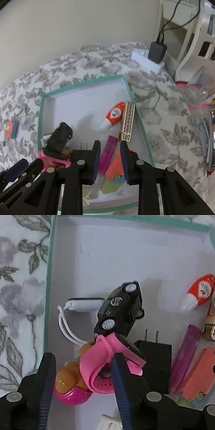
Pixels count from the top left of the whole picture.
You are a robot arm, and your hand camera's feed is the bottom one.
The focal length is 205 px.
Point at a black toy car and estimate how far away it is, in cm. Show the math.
Location: (121, 306)
Edges: (105, 299), (134, 323)
Span in pixels = sqrt((134 - 105)**2 + (323 - 299)**2) = 38 px
Actual span ~ 3.3 cm
Distance from the camera = focal length * actual span / span in pixels = 205 * 3.3 / 38 = 17.8 cm
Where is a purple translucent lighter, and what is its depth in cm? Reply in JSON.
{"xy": [184, 356], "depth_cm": 20.4}
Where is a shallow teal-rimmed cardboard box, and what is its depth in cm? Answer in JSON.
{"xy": [49, 291], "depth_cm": 22.5}
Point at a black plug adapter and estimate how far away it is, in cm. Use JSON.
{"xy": [156, 359], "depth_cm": 18.3}
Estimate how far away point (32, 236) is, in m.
0.25
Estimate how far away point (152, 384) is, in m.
0.17
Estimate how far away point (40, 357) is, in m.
0.21
